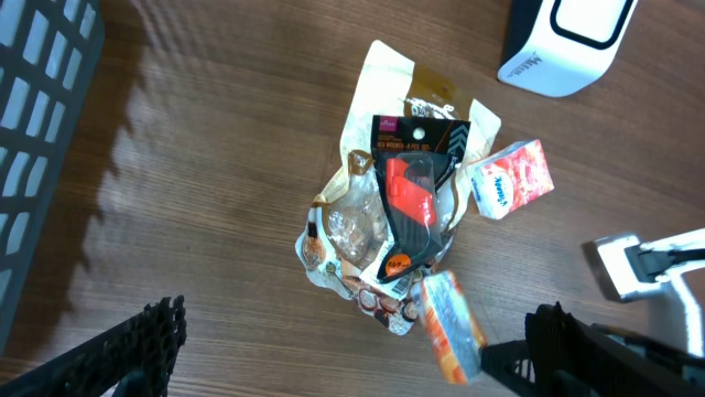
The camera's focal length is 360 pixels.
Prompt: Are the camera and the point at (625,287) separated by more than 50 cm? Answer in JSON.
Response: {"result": false}

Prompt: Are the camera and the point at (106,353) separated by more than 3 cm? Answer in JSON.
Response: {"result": true}

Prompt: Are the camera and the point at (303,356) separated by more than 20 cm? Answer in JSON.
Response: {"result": true}

